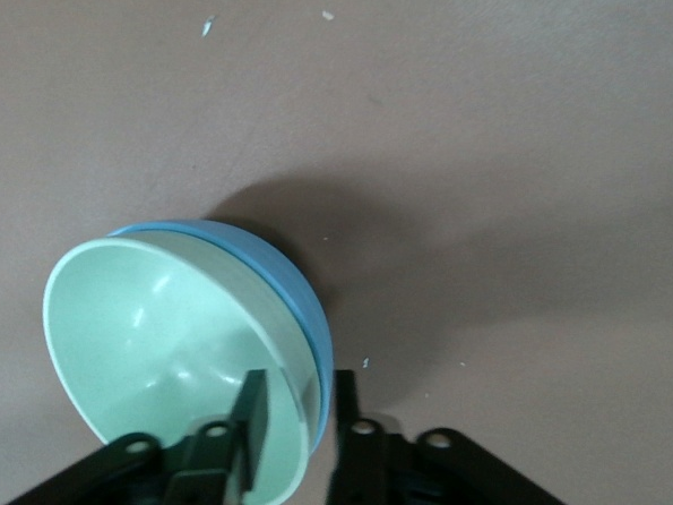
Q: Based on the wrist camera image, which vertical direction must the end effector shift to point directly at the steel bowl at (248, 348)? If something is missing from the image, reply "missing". missing
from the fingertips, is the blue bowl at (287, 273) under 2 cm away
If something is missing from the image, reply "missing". No
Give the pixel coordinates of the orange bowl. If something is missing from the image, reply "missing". missing
